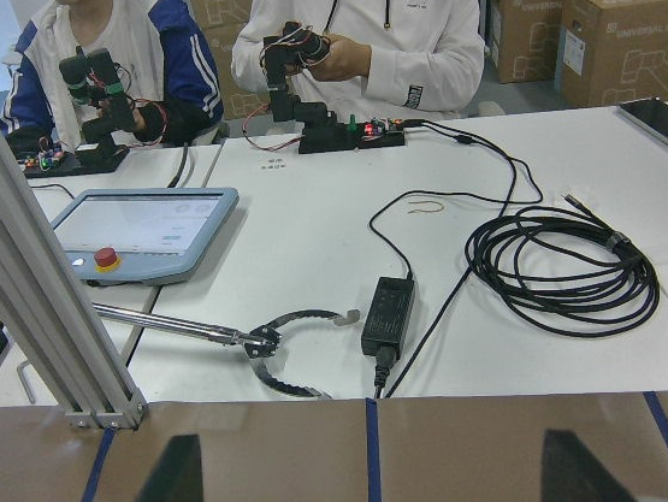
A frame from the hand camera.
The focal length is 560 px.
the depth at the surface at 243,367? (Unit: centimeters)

64.6 cm, roughly.

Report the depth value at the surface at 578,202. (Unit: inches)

It's roughly 31.5 in from the lens.

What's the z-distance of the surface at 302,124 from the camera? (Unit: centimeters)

Maybe 109.3 cm.

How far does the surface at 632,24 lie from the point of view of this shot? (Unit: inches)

It's roughly 85.1 in from the lens.

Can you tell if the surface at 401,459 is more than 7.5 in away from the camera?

yes

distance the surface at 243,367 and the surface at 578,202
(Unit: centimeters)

Estimated: 52.3 cm.

